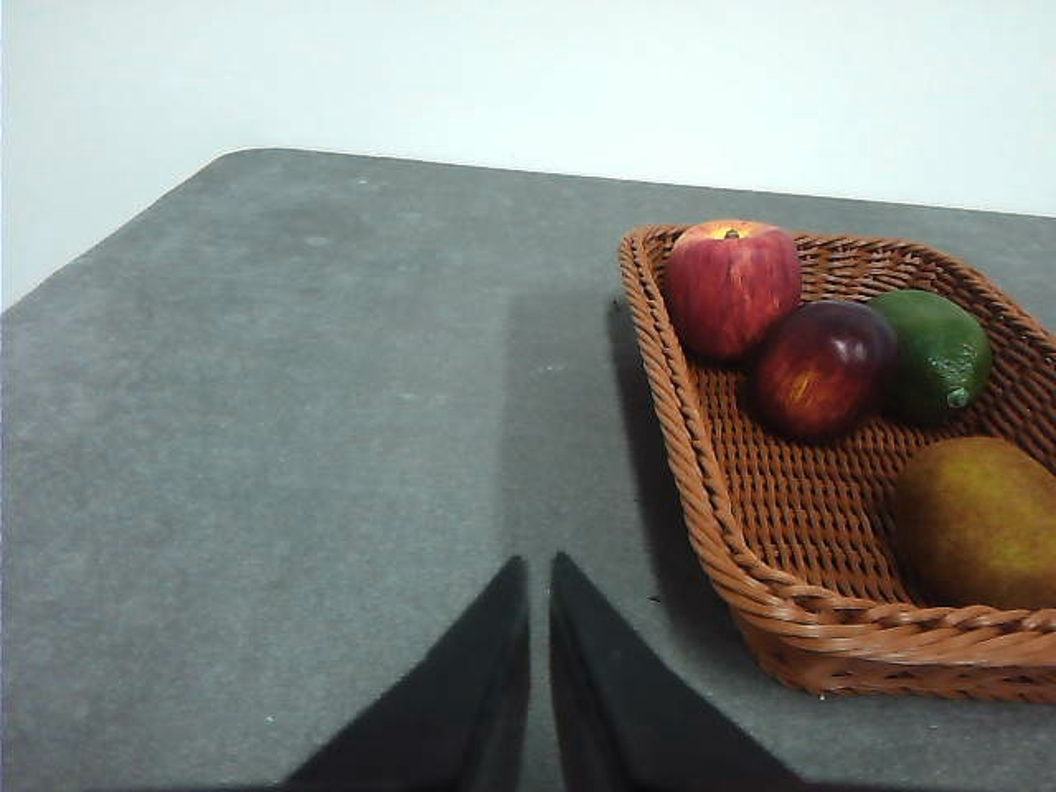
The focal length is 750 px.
Before grasping, the arm should get the golden oval fruit into the image centre. Should the camera yaw left or right?
right
To fix the centring error on the golden oval fruit, should the camera be rotated left or right?
right
